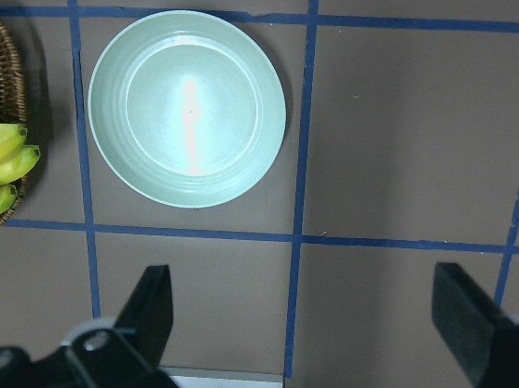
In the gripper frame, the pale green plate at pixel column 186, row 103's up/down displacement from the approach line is 4.2 centimetres up.
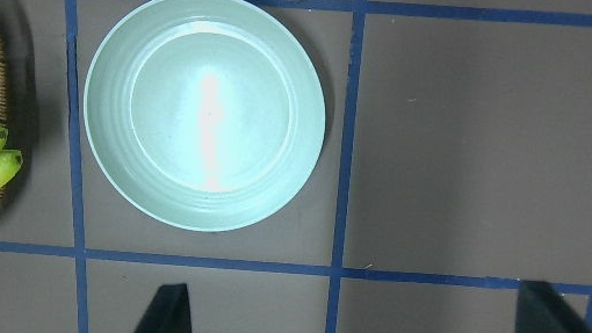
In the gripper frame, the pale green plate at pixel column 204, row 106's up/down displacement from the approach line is 2.3 centimetres up.
